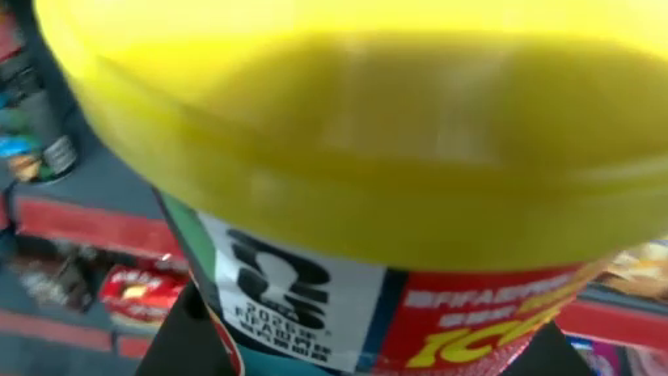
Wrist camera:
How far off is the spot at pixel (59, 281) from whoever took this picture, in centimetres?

66.1 centimetres.

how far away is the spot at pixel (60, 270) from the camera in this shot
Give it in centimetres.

65.9 centimetres.

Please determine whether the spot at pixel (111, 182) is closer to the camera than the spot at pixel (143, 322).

Yes.

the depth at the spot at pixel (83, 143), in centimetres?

46.4 centimetres.

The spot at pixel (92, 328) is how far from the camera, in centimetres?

74.2 centimetres.

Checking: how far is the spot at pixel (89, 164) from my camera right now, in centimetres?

46.4 centimetres.

